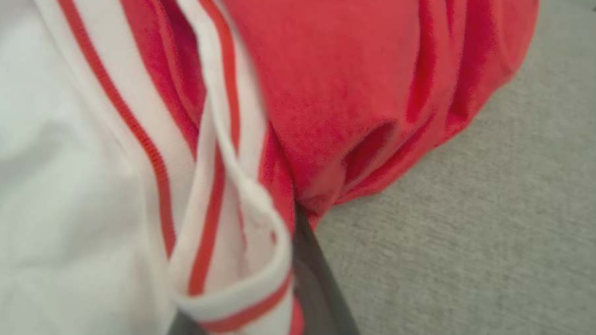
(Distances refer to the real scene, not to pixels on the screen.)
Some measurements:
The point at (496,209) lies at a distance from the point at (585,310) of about 4.0cm.
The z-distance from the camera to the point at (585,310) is 11.0cm.
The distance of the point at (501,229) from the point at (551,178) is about 3.8cm.
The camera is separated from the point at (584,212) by 13.1cm.
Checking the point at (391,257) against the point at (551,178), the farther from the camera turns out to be the point at (551,178).
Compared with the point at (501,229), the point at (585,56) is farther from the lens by 7.3cm.
